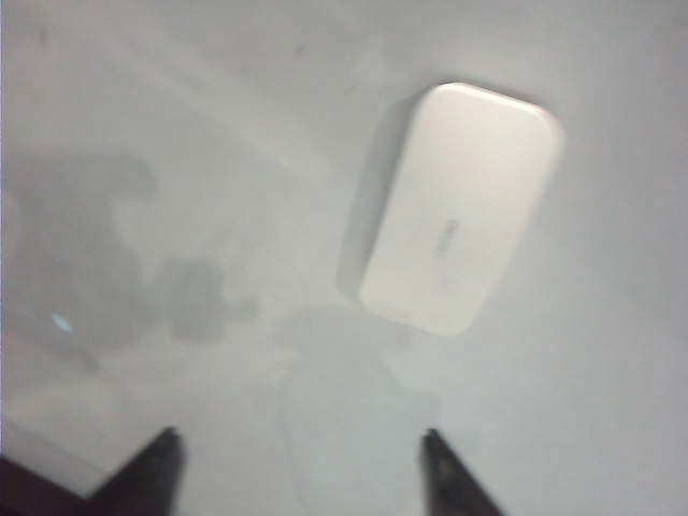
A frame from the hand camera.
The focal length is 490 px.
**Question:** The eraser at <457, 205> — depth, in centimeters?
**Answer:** 24.7 cm.

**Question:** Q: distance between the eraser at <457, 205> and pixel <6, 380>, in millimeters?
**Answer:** 394 mm.

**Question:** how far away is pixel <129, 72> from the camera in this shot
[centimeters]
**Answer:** 24.4 cm.

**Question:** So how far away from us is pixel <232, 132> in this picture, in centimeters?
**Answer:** 25.3 cm.

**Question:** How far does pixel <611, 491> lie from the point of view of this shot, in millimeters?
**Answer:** 363 mm.

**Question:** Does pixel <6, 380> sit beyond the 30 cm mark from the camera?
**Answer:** Yes.

